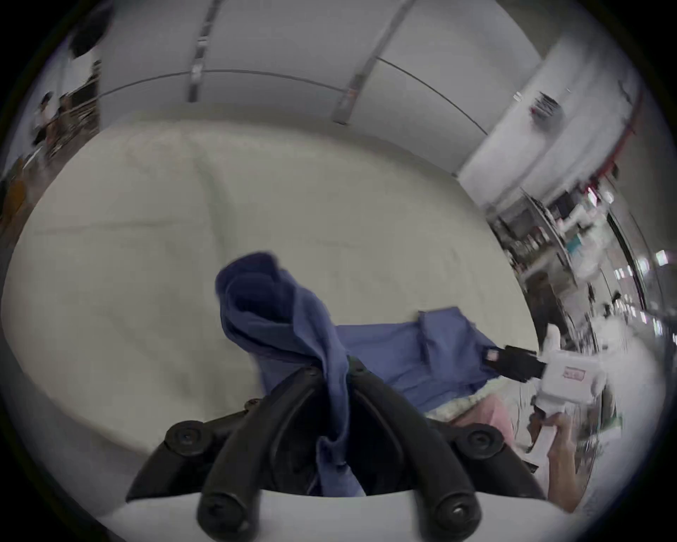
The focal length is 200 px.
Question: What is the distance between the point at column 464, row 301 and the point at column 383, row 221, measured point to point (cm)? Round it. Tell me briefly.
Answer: Somewhere around 30 cm.

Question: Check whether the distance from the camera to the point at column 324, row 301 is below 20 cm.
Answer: Nope.

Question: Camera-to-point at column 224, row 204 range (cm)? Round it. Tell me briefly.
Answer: It's about 33 cm away.

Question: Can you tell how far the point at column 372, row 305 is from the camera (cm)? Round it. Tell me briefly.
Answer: Depth: 35 cm.

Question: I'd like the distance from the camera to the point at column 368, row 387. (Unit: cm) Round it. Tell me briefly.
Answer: That's 8 cm.

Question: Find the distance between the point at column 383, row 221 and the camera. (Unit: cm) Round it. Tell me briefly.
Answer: Around 48 cm.

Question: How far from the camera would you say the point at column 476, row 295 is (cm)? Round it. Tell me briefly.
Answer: Approximately 49 cm.

